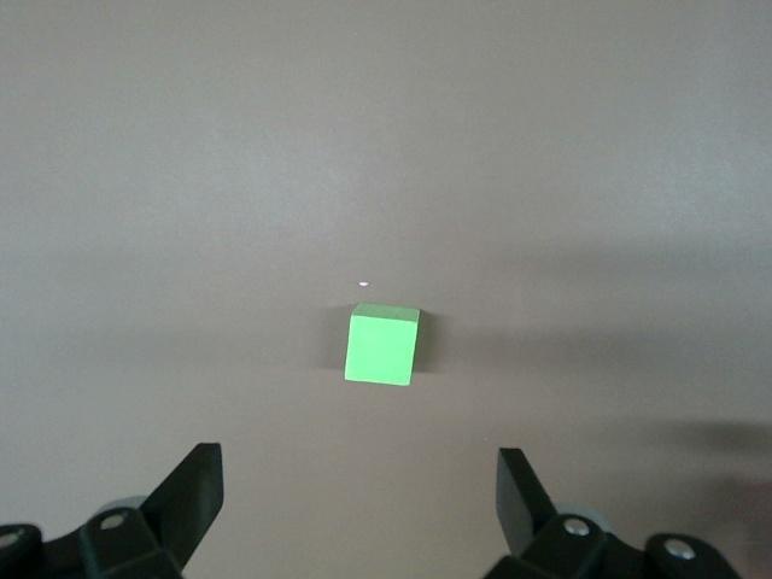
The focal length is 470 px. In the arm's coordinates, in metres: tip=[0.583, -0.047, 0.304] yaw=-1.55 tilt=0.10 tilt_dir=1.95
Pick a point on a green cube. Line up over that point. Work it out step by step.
Green cube: at (381, 331)
Where the gripper would land: (405, 330)
Gap right in the picture ≈ -0.021 m
Gap up in the picture ≈ -0.001 m
Picture right, in the arm's axes = (cos(yaw), sin(yaw)) = (cos(-1.55), sin(-1.55)) = (0.021, -1.000)
Picture up, in the arm's axes = (-sin(yaw), cos(yaw)) = (1.000, 0.021)
Move = gap right * picture right + gap up * picture up = -0.021 * (0.021, -1.000) + (-0.001) * (1.000, 0.021) = (-0.001, 0.021) m
Target = tip + move = (0.583, -0.047) + (-0.001, 0.021) = (0.582, -0.026) m
Length of the move = sqrt((-0.001)^2 + 0.021^2) = 0.021 m
Lined up before moving (within 0.02 m)? 0.021 >= 0.02, so no
